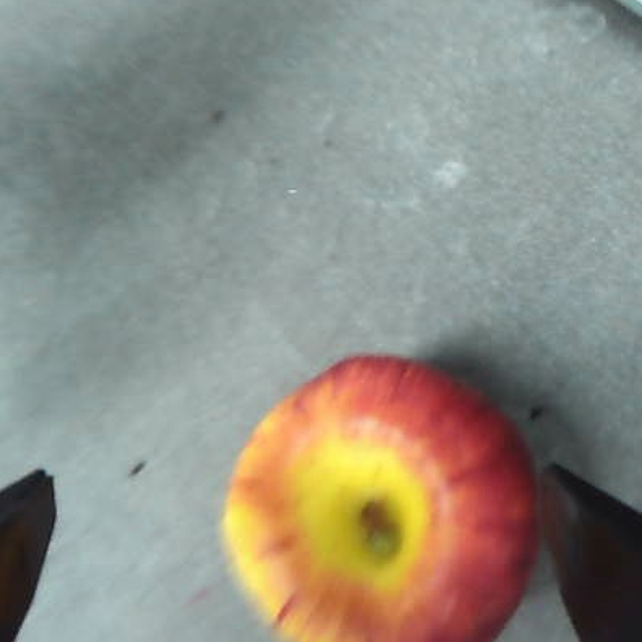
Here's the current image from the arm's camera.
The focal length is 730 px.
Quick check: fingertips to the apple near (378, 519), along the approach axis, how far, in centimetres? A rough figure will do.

2 centimetres

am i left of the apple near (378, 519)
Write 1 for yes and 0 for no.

1

